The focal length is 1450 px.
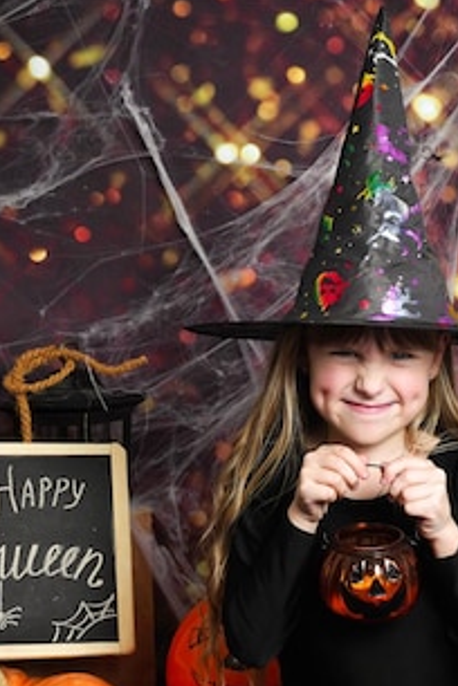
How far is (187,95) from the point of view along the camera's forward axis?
311 cm

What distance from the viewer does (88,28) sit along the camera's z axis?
3.11m

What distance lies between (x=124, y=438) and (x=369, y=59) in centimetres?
105

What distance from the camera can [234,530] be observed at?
2.19m

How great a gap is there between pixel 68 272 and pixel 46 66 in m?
0.44

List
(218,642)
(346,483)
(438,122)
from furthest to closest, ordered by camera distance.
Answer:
(438,122)
(218,642)
(346,483)

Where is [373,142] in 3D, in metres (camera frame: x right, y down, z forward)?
(0.21, -0.29, 2.11)

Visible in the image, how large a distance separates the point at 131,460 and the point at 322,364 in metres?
1.08

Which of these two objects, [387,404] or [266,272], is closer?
[387,404]

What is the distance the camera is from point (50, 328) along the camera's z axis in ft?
10.2

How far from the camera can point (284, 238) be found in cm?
312

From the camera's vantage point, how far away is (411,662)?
205cm

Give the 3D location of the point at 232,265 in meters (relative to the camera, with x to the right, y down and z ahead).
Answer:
(0.01, -0.16, 3.11)

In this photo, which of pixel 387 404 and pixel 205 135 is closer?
pixel 387 404

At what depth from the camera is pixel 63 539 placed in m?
2.75

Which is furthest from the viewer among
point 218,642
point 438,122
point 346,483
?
point 438,122

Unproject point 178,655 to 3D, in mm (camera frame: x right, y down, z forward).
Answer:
(-90, 558, 2571)

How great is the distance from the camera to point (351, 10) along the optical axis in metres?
3.10

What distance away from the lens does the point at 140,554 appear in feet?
9.51

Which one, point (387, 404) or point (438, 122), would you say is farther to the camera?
point (438, 122)

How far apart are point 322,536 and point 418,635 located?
0.65 ft

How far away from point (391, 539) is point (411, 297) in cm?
34

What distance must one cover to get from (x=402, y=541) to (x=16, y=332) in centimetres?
135
